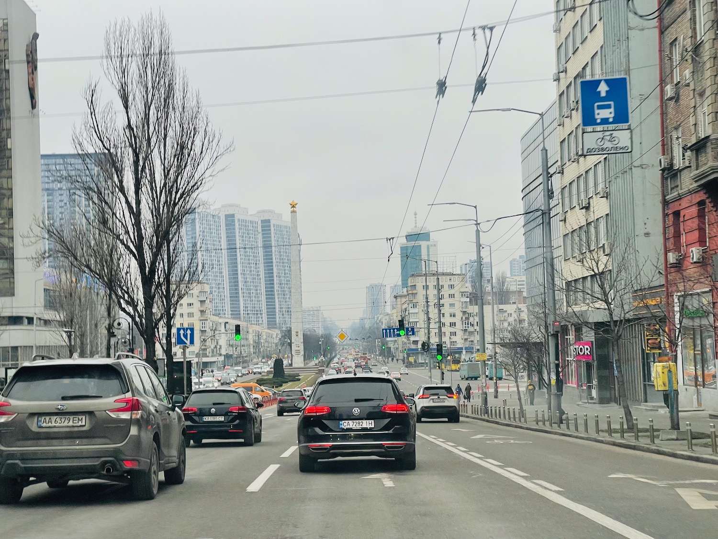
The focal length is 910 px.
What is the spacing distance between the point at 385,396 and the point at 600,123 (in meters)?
7.82

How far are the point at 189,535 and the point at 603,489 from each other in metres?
5.52

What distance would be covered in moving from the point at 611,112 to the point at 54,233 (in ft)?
65.3

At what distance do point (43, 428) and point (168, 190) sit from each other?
2010cm

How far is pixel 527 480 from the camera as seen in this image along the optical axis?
40.5ft

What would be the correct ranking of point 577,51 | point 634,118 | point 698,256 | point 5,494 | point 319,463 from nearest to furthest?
1. point 5,494
2. point 319,463
3. point 698,256
4. point 634,118
5. point 577,51

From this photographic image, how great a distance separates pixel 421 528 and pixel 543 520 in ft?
4.09

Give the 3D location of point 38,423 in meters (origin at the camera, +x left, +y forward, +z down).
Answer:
(3.64, 10.28, 1.74)

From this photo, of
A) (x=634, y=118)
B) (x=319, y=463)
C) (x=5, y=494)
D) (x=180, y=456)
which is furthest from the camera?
(x=634, y=118)

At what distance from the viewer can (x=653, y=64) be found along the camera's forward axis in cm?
4044

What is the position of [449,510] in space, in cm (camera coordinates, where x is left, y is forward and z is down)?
(-94, 946, 251)

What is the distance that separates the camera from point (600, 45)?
44781 mm

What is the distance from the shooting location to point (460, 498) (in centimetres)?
1042

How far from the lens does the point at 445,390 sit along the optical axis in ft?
127

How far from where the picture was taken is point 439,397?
126 feet

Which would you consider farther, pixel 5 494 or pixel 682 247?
pixel 682 247

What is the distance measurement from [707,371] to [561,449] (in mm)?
14991

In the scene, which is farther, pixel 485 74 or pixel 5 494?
pixel 485 74

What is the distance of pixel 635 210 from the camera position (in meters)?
40.6

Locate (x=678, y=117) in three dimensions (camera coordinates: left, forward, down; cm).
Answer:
(-1185, 3366, -564)

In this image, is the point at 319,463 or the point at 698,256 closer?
the point at 319,463

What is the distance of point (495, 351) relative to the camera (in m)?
64.4

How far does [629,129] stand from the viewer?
20.3 meters
